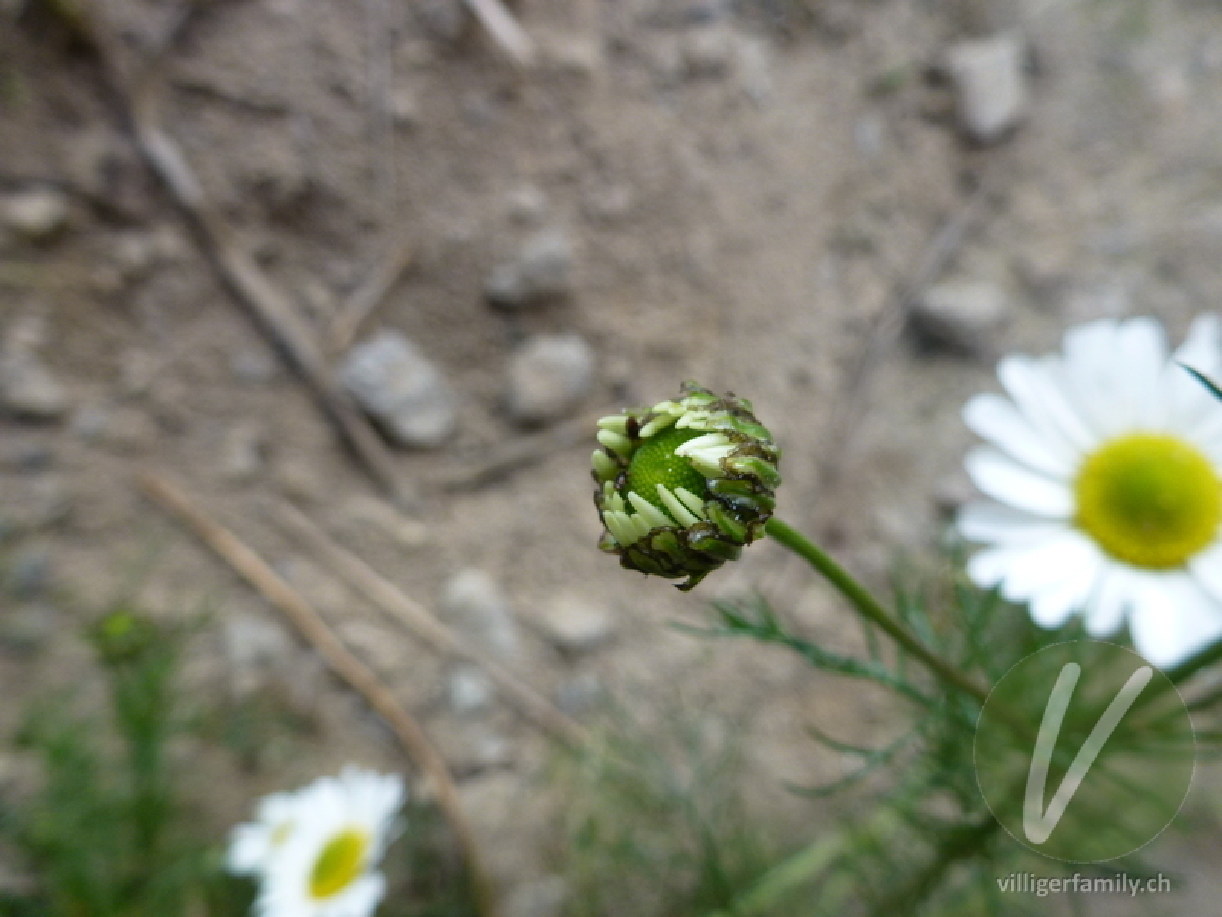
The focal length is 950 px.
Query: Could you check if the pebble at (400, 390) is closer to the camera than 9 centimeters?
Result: no
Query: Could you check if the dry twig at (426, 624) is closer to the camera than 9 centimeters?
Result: no
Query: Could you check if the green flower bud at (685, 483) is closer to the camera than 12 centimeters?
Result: yes
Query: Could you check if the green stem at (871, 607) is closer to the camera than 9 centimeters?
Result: yes
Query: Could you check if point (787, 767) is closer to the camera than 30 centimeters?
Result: yes
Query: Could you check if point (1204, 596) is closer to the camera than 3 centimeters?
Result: no
